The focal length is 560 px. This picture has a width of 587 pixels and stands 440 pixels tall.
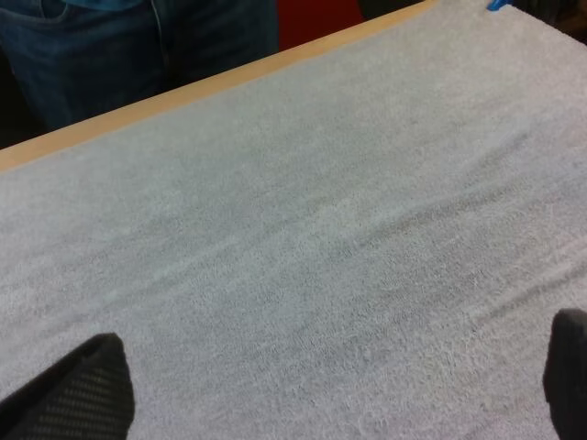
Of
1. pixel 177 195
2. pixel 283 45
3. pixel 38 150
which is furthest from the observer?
pixel 283 45

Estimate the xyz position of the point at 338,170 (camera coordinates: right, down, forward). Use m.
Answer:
(0.037, -0.066, 0.620)

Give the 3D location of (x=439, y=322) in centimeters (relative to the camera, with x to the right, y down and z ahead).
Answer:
(11.7, 8.0, 48.8)

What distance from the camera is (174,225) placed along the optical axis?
0.58 metres

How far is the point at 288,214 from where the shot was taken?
0.58 meters

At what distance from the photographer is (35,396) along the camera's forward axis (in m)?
0.07

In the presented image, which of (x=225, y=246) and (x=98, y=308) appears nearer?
(x=98, y=308)

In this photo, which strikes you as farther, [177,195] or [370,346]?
[177,195]

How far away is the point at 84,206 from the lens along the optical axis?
0.60 metres

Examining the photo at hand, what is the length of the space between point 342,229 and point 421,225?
79mm

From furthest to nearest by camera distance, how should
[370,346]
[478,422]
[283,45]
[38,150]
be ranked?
[283,45] → [38,150] → [370,346] → [478,422]

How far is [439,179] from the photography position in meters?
0.60

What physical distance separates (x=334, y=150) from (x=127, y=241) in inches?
9.78

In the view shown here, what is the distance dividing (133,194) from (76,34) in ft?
0.81

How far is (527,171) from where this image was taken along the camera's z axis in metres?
0.61

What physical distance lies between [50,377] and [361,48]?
76.6cm

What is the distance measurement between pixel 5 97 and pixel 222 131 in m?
0.38

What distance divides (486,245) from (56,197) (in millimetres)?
454

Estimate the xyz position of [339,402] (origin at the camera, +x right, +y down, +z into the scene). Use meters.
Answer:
(0.027, 0.137, 0.444)

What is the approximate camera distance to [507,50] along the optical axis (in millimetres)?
761

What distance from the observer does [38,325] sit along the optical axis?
505 millimetres

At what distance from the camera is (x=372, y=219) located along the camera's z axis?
0.57m

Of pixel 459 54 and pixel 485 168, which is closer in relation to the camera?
pixel 485 168
